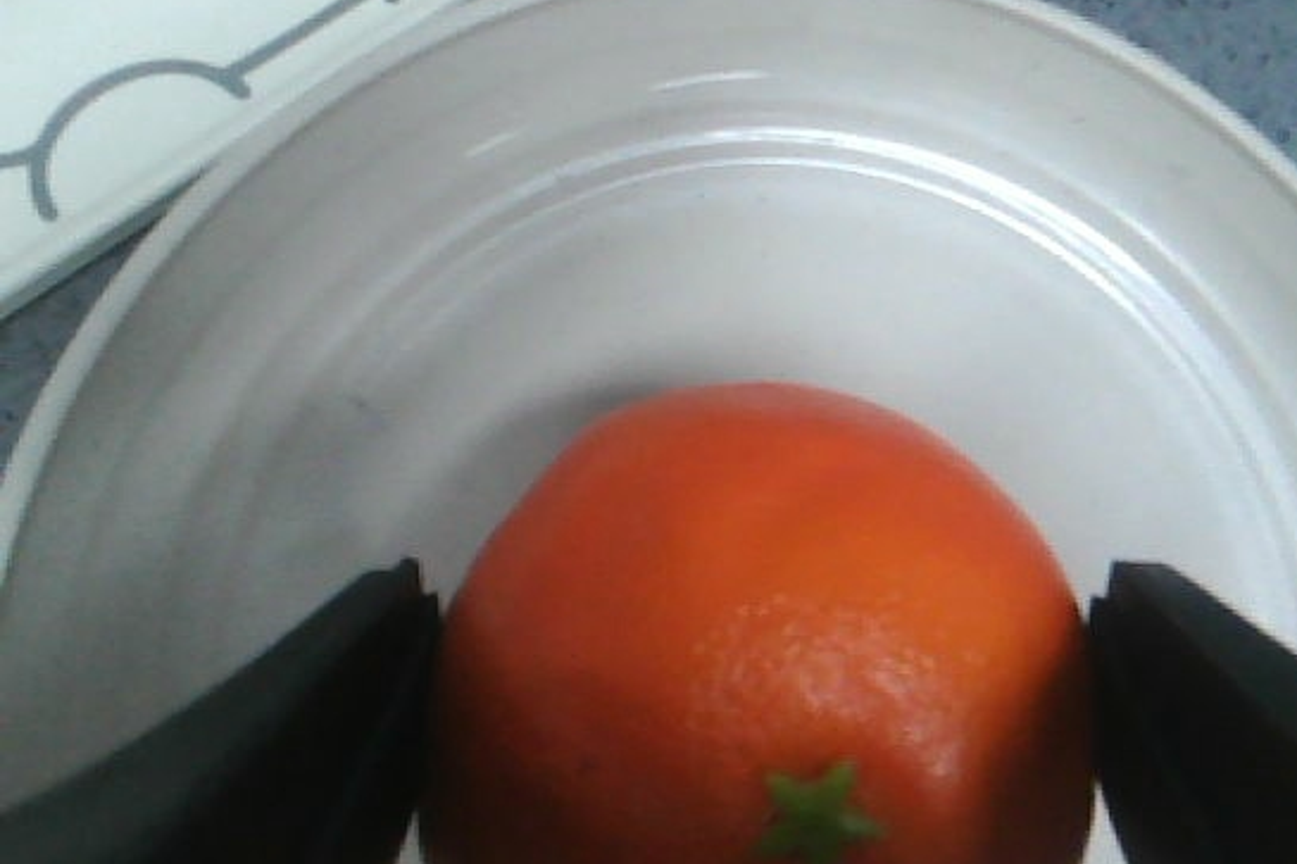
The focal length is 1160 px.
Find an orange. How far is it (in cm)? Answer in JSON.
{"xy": [765, 689], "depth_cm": 9.2}
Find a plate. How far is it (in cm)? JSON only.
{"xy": [881, 177], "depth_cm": 18.1}
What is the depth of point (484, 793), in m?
0.10
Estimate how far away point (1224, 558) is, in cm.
18.2
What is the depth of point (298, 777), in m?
0.08
